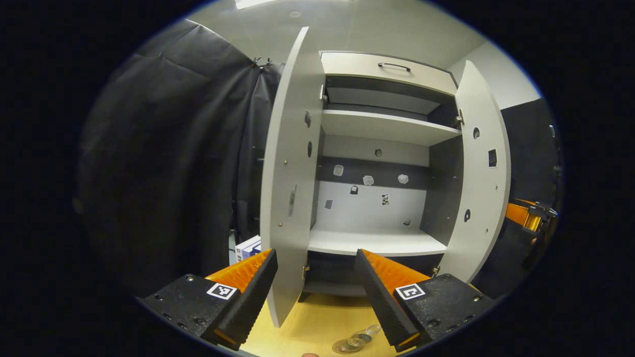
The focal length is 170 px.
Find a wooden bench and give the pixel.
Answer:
(318,326)

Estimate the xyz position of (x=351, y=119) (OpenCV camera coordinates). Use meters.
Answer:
(0.108, -0.213, 0.478)

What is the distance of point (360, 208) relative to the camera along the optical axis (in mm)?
668

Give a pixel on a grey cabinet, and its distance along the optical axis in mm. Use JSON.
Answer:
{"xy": [380, 147], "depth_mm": 655}

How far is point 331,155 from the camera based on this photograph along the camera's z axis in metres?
0.698

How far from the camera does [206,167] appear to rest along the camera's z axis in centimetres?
56.2

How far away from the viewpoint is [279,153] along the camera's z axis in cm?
19.3

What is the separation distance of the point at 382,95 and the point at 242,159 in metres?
0.714

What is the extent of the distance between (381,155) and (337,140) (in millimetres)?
205

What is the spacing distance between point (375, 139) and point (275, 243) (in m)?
0.621

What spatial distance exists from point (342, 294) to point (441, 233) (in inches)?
15.99

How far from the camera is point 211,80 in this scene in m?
0.453

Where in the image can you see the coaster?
(344, 347)

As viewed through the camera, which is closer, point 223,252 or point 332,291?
point 332,291

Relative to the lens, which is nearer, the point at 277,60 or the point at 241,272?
the point at 241,272

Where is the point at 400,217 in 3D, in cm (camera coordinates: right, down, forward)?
(35.9, 19.2, 63.1)

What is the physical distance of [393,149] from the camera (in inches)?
25.37

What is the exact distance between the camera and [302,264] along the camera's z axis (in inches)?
14.61

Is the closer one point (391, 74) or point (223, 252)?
point (391, 74)

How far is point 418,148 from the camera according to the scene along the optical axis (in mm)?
619
